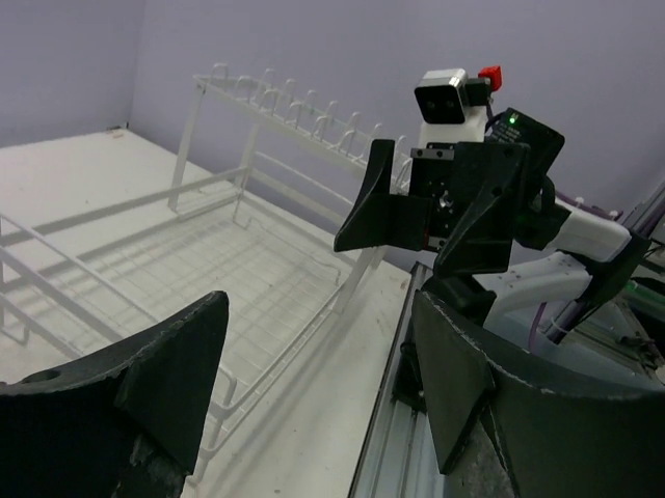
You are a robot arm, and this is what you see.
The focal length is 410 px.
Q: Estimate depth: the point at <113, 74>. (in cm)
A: Estimated at 82.2 cm.
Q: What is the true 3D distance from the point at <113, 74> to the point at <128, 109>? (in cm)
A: I get 10.0 cm.
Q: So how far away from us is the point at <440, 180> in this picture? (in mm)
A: Roughly 373 mm from the viewpoint.
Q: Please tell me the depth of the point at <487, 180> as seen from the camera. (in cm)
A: Estimated at 30.9 cm.
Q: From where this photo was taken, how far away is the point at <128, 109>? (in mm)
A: About 912 mm from the camera.
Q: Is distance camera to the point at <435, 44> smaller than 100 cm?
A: Yes.
